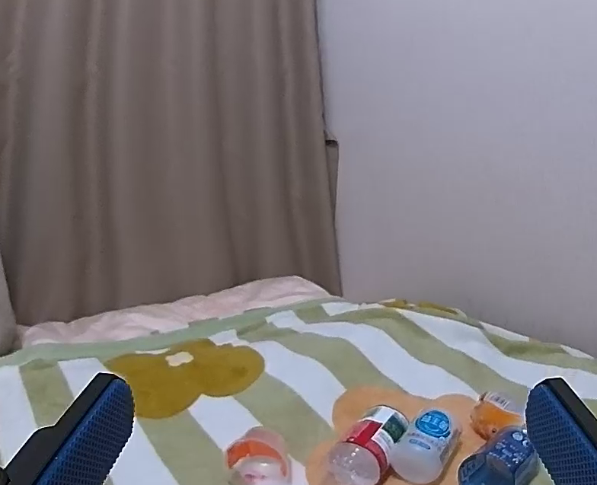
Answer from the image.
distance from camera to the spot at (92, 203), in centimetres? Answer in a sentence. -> From where the picture was taken, the spot at (92, 203) is about 108.6 centimetres away.
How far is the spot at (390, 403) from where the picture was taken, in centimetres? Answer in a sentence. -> Along the camera's viewing axis, the spot at (390, 403) is 66.3 centimetres out.
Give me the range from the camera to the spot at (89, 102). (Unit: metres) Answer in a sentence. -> The spot at (89, 102) has a depth from the camera of 1.044 metres.
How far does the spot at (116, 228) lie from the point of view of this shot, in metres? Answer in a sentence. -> The depth of the spot at (116, 228) is 1.124 metres.
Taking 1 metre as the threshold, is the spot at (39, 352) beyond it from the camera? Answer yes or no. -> no
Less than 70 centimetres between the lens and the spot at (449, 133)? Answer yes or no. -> no
